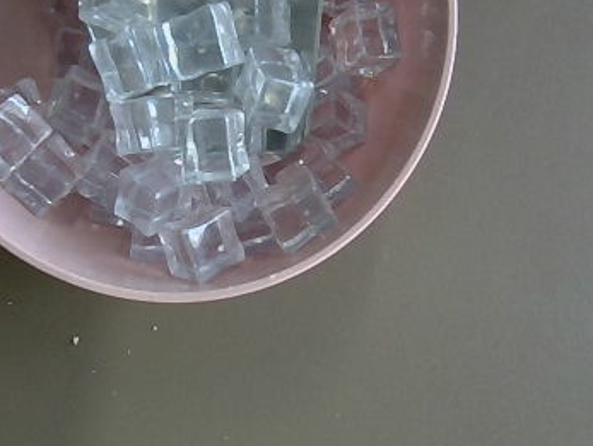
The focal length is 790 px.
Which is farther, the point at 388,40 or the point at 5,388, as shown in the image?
the point at 5,388

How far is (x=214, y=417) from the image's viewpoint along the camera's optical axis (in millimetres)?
368

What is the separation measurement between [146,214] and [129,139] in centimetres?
2.8

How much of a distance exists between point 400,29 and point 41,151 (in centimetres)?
14.9

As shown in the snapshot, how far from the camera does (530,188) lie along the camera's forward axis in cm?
38.5

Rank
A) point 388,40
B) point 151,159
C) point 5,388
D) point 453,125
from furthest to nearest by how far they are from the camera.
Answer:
point 453,125, point 5,388, point 388,40, point 151,159

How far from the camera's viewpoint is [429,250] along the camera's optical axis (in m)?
0.380

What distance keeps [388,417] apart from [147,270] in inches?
5.68

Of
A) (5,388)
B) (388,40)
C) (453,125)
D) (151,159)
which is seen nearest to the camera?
(151,159)

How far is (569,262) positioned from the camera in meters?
0.385

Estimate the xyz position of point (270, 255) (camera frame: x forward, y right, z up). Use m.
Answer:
(0.299, -0.010, -0.012)

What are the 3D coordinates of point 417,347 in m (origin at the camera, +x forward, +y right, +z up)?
(0.377, 0.058, -0.060)

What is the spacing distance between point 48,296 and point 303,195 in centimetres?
14.2

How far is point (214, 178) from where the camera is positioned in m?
0.289

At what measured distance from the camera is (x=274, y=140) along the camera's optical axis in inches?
12.16

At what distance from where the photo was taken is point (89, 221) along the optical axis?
32.1cm

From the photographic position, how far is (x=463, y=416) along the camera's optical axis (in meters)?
0.378

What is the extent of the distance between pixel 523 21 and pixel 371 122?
4.24 inches

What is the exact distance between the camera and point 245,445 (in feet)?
1.209

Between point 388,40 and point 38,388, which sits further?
point 38,388

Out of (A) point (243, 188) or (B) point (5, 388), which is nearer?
(A) point (243, 188)

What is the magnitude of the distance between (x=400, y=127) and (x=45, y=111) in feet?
0.463

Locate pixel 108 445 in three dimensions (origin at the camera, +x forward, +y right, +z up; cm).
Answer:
(36.3, -8.9, -10.5)
